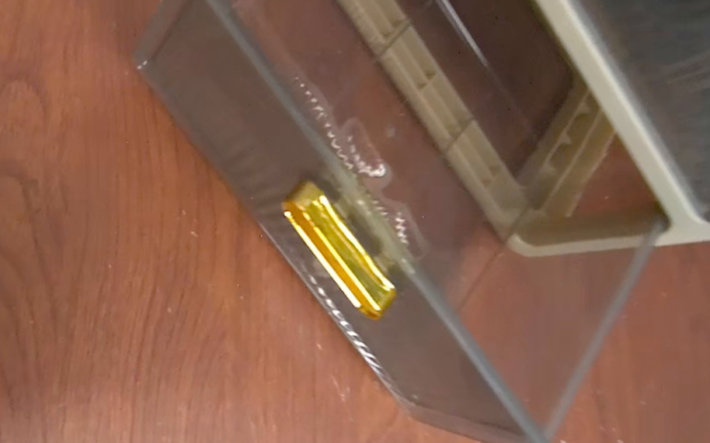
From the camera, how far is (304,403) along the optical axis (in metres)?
0.219

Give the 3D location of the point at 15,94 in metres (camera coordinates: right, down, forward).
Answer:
(-0.119, -0.042, 0.160)

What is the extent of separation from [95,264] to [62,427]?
0.174 feet

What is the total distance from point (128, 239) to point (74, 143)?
3.9 cm

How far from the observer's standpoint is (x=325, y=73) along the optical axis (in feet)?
0.815

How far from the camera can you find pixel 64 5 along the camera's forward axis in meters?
0.175

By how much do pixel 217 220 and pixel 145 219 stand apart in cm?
3.0

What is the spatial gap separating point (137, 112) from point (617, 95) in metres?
0.171

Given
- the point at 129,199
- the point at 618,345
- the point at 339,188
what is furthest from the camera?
the point at 618,345

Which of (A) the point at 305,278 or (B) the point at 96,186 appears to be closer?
(B) the point at 96,186

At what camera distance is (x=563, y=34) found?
0.203 m

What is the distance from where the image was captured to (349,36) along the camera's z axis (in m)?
0.260

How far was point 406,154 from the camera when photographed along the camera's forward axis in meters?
0.271

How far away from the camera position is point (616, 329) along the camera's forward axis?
36.3cm

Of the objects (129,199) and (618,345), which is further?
(618,345)

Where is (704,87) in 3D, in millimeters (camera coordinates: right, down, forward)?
(105, -40, 198)

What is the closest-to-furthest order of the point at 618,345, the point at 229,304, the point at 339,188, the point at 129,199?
1. the point at 339,188
2. the point at 129,199
3. the point at 229,304
4. the point at 618,345

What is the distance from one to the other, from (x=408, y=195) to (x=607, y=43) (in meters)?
0.098

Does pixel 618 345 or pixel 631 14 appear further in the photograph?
pixel 618 345

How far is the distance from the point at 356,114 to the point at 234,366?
0.407ft

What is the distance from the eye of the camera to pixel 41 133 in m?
0.165

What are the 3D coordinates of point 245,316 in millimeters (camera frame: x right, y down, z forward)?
(-45, 36, 207)

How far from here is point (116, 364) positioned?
171 millimetres
